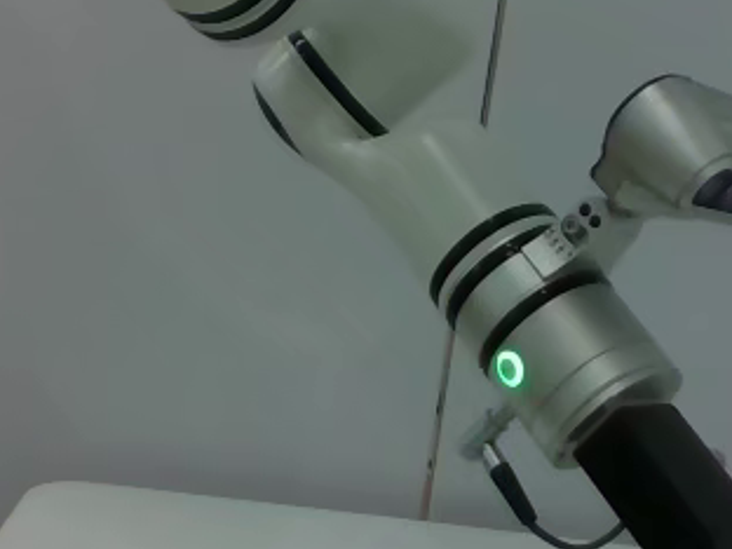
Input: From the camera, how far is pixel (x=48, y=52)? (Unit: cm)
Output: 78.1
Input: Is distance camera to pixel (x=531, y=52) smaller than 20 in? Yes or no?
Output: no
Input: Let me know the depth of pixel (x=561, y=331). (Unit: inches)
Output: 20.4
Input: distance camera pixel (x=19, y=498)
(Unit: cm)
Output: 84.2
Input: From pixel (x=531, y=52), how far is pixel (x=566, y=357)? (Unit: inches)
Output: 12.3
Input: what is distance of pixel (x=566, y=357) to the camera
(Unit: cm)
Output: 51.5
